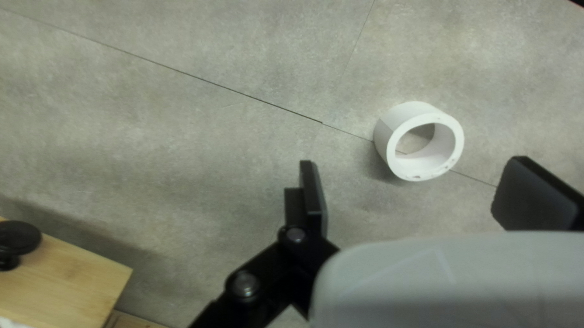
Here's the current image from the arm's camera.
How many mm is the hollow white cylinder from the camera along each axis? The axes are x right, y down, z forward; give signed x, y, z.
120, 0, 300
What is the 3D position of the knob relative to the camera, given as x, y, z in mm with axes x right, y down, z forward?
-180, 47, 219
